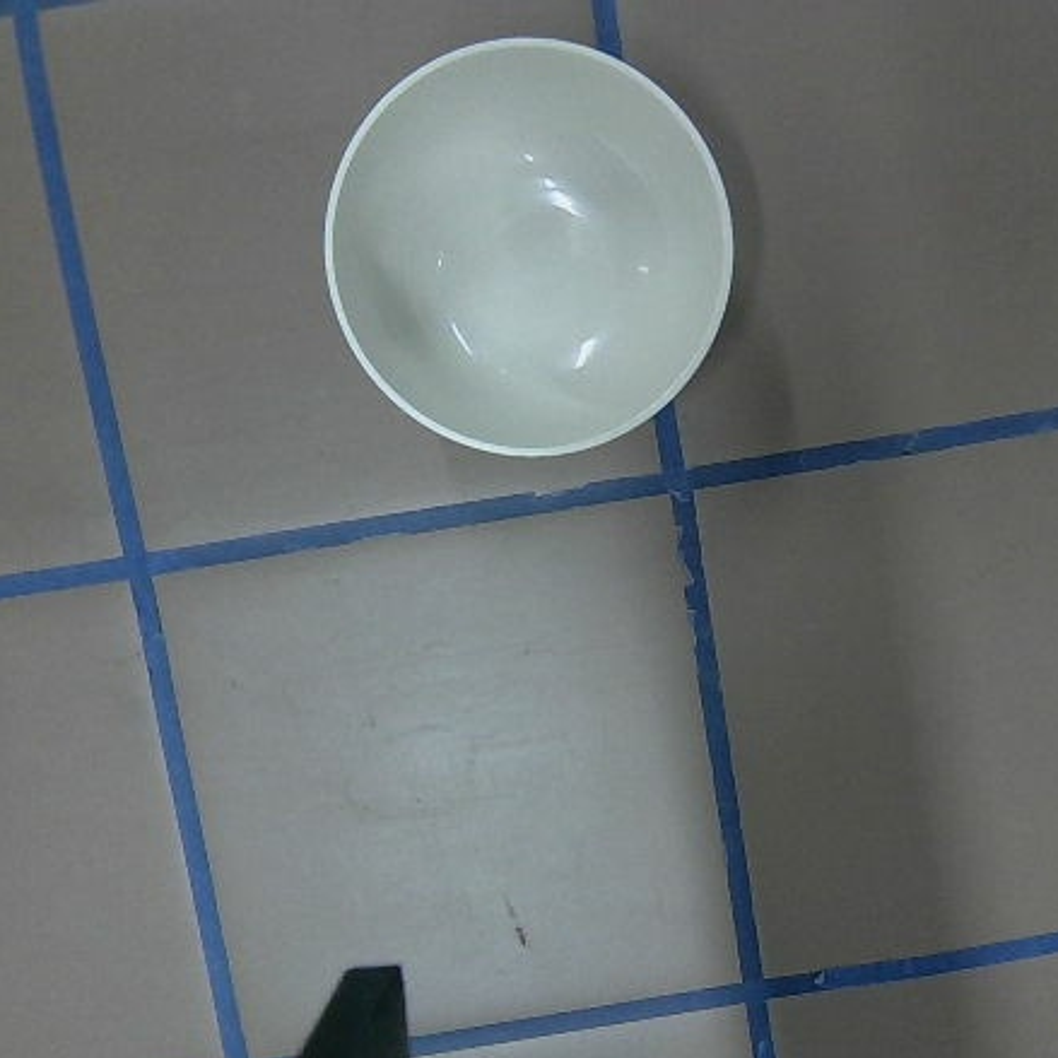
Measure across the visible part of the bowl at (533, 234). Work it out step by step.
True span ~ 15.4 cm
Edge pixels: (326, 247), (731, 247)
Apparent span = 731 - 326 = 405 px
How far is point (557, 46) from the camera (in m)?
0.413
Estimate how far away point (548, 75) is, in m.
0.426
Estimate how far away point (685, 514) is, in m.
0.496
